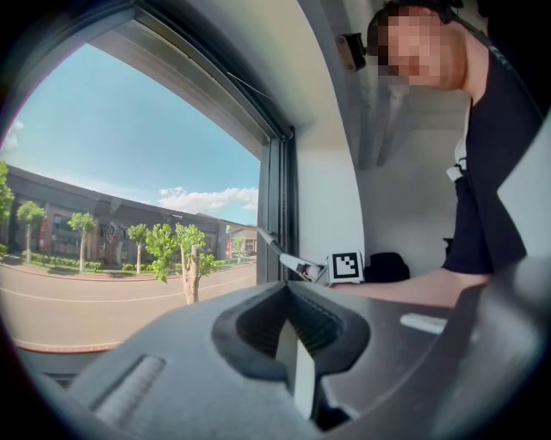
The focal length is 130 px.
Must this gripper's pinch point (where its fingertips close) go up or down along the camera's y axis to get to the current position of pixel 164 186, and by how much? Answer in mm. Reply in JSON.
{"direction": "up", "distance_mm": 146}

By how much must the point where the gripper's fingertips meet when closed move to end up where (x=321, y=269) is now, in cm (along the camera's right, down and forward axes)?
(7.9, 5.9, 15.8)

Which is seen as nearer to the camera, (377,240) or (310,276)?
(310,276)

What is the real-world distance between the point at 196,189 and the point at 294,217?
37.7cm

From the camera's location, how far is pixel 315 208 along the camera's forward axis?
20.18 inches

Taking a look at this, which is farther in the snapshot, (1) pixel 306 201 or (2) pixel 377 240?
(2) pixel 377 240

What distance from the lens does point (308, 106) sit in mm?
473

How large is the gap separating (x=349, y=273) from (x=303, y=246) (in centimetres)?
28.0

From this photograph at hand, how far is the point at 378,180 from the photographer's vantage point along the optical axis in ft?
3.656

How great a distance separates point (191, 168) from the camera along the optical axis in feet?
1.171

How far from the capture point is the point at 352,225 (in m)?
0.434

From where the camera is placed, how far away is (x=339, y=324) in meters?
0.049

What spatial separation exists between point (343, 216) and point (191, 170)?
54.9 centimetres

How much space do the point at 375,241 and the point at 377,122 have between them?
0.981m

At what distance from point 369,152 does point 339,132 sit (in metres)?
0.749

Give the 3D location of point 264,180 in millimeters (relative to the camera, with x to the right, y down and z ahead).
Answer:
(-78, -177, 584)

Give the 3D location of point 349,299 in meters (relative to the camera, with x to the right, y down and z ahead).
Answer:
(0.042, 0.050, 0.067)

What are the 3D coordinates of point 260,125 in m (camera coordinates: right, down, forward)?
(-0.091, -0.401, 0.486)

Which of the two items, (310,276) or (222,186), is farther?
(222,186)

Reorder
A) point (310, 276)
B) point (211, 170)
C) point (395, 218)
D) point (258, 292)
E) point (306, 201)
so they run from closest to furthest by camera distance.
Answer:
point (258, 292), point (310, 276), point (211, 170), point (306, 201), point (395, 218)

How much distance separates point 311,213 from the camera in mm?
518

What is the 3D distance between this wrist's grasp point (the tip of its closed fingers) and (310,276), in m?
0.189

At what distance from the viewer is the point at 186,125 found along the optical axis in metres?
0.322

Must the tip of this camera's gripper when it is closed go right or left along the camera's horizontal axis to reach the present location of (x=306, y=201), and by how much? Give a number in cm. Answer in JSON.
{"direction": "right", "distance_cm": 9.4}

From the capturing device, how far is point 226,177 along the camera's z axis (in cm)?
47.4

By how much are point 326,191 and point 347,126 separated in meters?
0.686

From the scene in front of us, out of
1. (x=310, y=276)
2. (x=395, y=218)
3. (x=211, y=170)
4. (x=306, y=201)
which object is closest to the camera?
(x=310, y=276)
